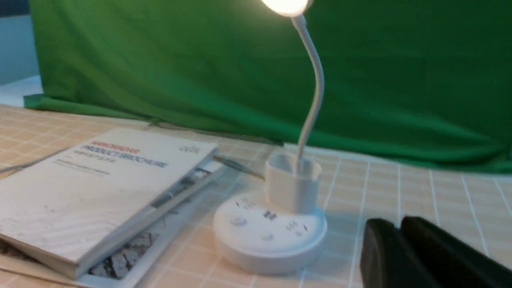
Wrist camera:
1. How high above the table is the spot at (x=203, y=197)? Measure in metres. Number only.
0.00
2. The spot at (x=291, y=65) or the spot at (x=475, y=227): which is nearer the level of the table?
spot at (x=475, y=227)
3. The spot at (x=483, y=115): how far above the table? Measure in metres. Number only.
0.09
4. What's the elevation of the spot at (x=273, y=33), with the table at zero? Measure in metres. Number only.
0.20
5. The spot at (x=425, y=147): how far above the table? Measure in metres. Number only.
0.03
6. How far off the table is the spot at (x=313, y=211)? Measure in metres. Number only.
0.03
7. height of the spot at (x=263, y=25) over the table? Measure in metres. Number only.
0.21
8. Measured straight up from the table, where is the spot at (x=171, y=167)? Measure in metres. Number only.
0.04
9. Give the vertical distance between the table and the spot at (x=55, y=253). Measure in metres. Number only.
0.04
